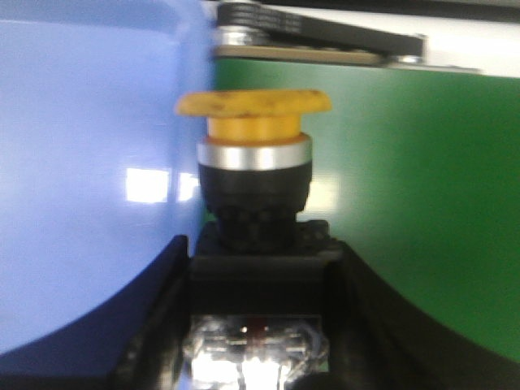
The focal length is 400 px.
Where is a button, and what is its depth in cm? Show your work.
Location: (253, 162)
Endpoints: (253, 90), (253, 253)
Size in pixels = 253 − 90 = 163 px
Real size ≈ 4.1 cm
Depth = focal length × real size ÷ size in pixels = 400 × 4.1 ÷ 163 = 10.1 cm
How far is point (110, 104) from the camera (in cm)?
25.2
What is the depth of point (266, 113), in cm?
9.3
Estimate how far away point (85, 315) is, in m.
0.08
